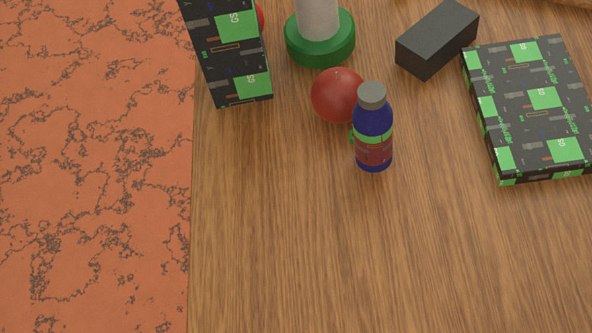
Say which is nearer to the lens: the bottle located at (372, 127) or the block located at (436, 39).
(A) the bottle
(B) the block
(A)
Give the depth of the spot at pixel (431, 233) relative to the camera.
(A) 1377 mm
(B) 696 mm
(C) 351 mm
(B)
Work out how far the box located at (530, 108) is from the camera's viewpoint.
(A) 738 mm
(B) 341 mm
(A)
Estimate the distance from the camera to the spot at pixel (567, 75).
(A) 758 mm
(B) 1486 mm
(A)
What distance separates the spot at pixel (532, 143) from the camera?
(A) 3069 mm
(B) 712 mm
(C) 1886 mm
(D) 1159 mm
(B)
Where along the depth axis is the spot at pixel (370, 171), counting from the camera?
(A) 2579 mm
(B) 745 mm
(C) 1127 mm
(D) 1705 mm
(B)
